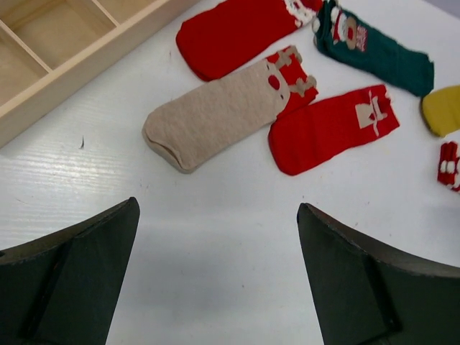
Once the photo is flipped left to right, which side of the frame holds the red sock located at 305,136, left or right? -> Left.
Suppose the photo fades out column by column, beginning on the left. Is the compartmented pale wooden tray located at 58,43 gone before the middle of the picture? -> Yes.
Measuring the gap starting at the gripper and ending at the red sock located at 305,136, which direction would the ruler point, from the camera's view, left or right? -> Right.
